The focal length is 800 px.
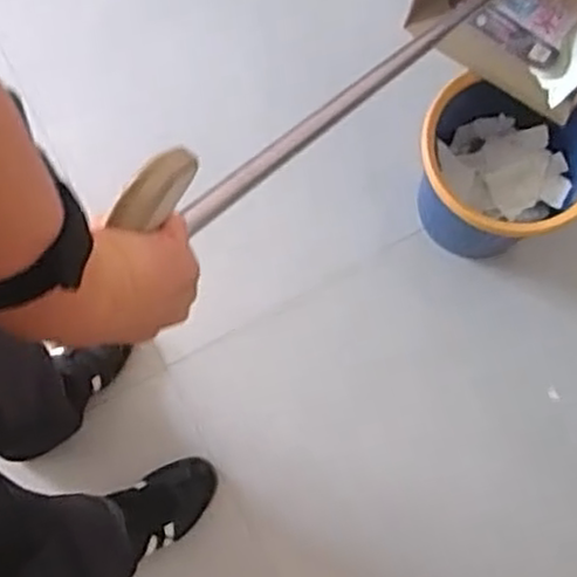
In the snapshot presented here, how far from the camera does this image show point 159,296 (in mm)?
427

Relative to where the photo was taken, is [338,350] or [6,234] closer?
[6,234]

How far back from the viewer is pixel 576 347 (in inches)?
52.82

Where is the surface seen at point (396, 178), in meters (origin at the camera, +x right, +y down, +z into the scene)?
(0.189, -0.194, 1.417)

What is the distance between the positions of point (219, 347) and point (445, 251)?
429 millimetres

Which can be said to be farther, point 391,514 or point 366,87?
point 391,514

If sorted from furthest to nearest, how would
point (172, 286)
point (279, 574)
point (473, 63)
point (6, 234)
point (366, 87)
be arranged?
point (279, 574)
point (473, 63)
point (366, 87)
point (172, 286)
point (6, 234)

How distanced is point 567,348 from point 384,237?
35.6 cm

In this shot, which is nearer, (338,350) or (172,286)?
(172,286)

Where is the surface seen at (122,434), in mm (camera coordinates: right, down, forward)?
(-279, 245, 1338)

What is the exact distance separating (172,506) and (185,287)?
0.890 metres

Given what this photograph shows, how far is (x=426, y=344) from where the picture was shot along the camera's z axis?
4.586 feet

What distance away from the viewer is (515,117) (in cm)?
129.4

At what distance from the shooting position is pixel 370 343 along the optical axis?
1407mm

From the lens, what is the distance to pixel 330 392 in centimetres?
139.1

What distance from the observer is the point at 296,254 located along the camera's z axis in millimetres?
1431

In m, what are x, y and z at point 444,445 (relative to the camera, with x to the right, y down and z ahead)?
(0.260, 0.263, 1.358)

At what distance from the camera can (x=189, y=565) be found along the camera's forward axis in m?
1.292

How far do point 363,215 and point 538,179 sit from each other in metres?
0.316

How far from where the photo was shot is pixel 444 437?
136.0 cm

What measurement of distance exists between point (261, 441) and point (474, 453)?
0.355 m

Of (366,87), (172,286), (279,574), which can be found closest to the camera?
(172,286)

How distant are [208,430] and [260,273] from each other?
28.8 cm
